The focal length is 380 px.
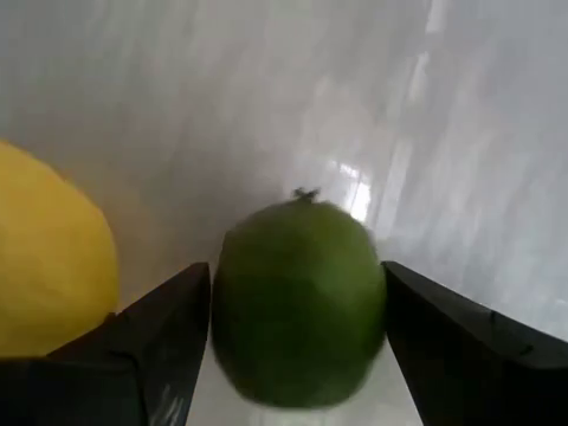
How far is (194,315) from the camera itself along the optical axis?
0.277ft

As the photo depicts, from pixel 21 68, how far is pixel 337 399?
13.3 centimetres

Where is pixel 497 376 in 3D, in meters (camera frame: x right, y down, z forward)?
(0.034, 0.026, 0.062)

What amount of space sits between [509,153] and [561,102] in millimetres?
24

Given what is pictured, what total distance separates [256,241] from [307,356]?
2.7 cm

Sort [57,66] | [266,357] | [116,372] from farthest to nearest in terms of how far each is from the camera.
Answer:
[57,66], [266,357], [116,372]

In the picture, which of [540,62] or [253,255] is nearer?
[253,255]

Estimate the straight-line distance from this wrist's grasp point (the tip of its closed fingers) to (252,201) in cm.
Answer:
2.9

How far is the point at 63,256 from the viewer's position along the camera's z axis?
0.270ft

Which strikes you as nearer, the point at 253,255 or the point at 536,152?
the point at 253,255

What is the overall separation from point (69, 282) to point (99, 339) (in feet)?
0.093

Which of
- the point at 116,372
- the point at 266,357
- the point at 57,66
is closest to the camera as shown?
the point at 116,372

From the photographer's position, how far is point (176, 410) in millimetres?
75

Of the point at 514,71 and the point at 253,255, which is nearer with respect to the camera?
the point at 253,255

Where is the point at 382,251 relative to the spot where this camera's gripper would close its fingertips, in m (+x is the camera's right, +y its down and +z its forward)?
(0.029, -0.007, 0.016)

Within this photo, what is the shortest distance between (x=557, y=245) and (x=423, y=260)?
0.147 feet

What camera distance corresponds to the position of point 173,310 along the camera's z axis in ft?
0.242

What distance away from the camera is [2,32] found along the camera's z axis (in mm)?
115

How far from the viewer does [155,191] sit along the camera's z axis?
4.71 inches

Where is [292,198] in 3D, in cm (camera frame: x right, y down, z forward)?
(0.2, -0.5, 12.3)

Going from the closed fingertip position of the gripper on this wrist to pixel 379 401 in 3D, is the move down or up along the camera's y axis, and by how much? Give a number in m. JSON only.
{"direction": "down", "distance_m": 0.042}

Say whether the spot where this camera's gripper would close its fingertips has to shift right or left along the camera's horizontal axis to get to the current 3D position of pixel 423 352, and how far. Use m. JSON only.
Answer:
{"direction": "right", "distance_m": 0.027}

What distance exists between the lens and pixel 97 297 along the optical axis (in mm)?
88

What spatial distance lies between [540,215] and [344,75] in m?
0.078

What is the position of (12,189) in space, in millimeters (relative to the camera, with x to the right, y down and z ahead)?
(-59, -5, 79)

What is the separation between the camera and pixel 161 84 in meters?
0.120

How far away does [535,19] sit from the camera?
0.129m
